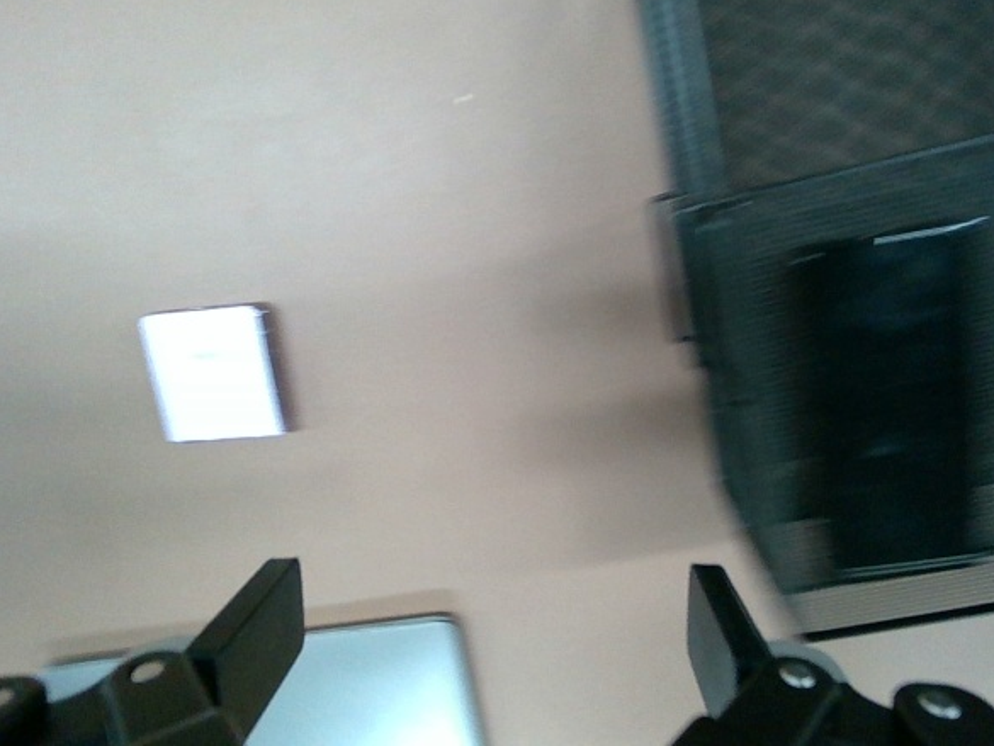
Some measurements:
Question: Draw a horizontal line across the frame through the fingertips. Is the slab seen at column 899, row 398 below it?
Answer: no

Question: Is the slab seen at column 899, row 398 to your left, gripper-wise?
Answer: no

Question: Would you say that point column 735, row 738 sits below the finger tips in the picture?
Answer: yes

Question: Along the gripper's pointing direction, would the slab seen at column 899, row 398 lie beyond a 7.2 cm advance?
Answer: yes

